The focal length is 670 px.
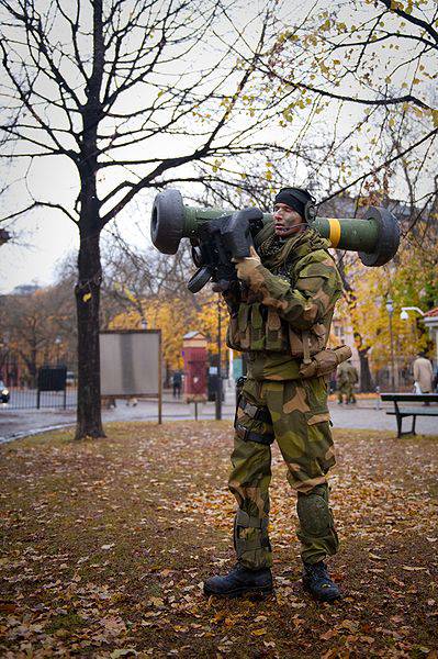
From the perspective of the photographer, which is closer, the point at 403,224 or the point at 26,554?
the point at 26,554

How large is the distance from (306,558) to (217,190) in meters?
9.74

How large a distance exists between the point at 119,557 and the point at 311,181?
26.9 feet

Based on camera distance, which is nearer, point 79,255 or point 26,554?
point 26,554

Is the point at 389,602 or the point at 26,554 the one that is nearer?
the point at 389,602

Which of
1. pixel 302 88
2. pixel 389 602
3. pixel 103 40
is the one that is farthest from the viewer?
pixel 103 40

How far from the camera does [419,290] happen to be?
34219mm

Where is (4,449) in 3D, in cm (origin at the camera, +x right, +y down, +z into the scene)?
(-344, 193, 1070)

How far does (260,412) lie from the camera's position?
3.75 m

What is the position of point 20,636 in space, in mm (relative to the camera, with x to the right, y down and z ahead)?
(-956, 1476, 3201)

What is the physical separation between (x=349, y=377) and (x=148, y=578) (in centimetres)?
2167

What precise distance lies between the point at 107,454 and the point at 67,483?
2508 millimetres

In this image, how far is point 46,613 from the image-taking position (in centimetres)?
356

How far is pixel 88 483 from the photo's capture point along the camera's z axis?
752 cm

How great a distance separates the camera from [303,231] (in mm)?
3830

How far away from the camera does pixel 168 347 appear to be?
43.1 metres

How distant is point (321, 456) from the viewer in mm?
3674

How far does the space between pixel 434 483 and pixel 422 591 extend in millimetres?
3882

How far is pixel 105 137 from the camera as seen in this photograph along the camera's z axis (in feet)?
39.7

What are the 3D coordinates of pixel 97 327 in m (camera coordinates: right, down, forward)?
(-2.27, -0.03, 12.37)

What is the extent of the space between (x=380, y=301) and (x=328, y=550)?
1333 inches

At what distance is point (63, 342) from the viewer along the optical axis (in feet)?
167

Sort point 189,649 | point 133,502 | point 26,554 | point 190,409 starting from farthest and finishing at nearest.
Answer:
point 190,409, point 133,502, point 26,554, point 189,649
